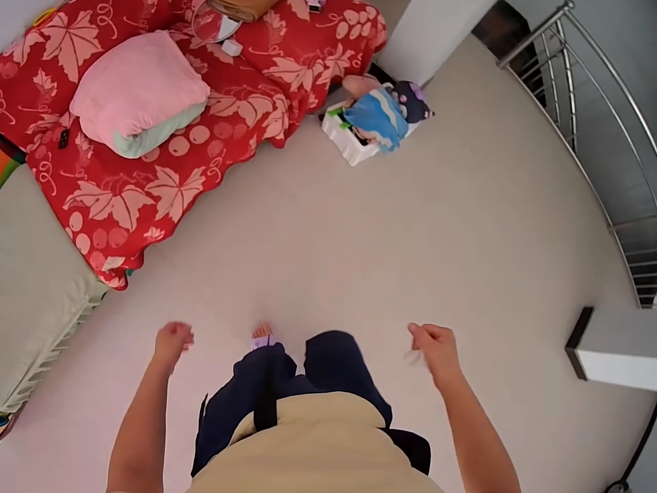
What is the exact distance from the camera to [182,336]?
0.53 metres

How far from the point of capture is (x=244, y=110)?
0.99 meters

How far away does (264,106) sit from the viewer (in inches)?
40.42

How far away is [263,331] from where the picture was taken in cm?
128.1

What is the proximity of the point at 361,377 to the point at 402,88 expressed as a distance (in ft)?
4.06

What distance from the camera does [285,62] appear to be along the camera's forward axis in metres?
0.99

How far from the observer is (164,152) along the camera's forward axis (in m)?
0.92

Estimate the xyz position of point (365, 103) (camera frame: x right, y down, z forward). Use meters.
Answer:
(0.162, -0.601, 1.231)

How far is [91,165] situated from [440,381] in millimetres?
1188

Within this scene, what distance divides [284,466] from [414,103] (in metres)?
1.41

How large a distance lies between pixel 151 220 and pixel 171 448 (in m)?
1.05

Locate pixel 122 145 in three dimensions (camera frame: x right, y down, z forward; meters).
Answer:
(-0.596, -0.310, 0.751)

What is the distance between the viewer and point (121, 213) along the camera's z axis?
0.85 meters

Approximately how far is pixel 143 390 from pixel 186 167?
76.8cm

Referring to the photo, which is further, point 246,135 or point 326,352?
point 246,135

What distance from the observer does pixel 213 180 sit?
112.8 centimetres

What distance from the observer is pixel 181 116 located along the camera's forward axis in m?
0.90

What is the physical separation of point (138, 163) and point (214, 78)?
1.384 feet

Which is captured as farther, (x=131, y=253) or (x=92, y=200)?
(x=131, y=253)

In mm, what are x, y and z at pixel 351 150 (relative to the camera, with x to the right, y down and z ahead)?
(106, -435, 1380)
